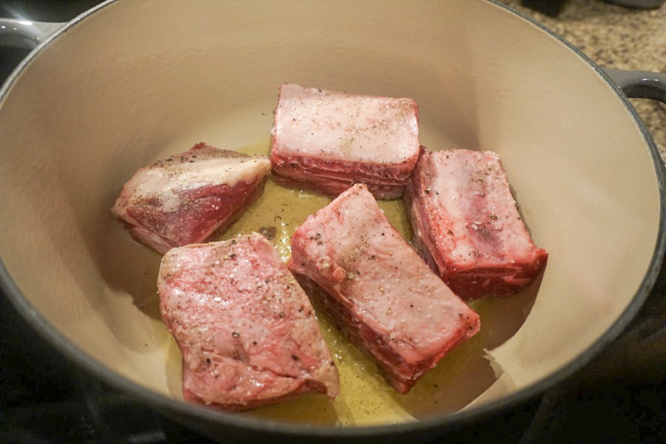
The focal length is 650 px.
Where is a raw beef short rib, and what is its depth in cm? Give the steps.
Position in the image: (378, 288)
Endpoints: (315, 214), (439, 358)
Size in pixels = sqrt((439 - 315)**2 + (358 - 214)**2) = 190 px
Physical size ~ 7.5 cm
Depth = focal length * physical size / size in pixels = 650 * 7.5 / 190 = 25.7 cm
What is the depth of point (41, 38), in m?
0.26
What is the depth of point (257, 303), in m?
0.24
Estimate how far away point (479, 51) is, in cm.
30.0
